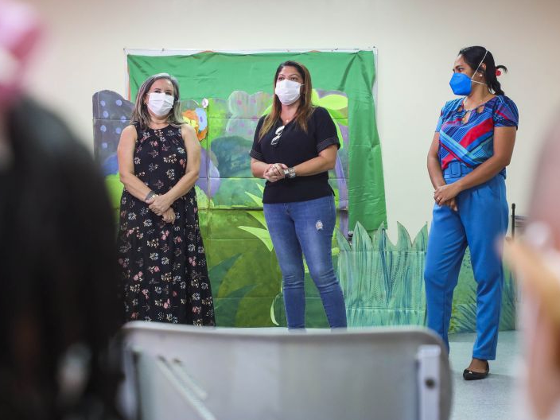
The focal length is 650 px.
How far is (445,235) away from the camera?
2.97 m

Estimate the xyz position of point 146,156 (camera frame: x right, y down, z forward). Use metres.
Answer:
(-0.64, -0.26, 3.09)

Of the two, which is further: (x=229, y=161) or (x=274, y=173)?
(x=229, y=161)

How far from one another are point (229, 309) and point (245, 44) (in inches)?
73.0

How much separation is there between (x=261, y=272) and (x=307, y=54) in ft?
5.03

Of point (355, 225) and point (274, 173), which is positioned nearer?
point (274, 173)

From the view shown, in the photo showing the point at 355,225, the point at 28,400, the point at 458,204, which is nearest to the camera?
the point at 28,400

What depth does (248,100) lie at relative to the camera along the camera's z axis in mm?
4404

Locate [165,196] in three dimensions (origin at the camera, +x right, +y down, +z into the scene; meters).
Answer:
(-0.54, -0.06, 3.03)

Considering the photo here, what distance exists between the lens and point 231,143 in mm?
4390

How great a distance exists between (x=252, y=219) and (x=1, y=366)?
4.03 m

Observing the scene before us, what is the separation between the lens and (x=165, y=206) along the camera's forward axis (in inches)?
119

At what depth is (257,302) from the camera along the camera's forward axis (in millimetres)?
4408

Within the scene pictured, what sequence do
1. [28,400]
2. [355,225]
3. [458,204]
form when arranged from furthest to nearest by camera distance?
1. [355,225]
2. [458,204]
3. [28,400]

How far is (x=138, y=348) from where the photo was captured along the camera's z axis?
2.97ft

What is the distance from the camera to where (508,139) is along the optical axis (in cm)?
282

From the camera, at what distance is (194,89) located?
4.43 m

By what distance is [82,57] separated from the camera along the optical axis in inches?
180

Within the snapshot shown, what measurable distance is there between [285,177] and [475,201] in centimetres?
86

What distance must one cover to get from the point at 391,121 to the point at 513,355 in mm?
1808

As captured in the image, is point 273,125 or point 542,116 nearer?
point 273,125

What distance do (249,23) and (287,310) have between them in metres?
2.31

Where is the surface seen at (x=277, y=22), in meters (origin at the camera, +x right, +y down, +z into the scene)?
(-0.02, -1.32, 4.57)
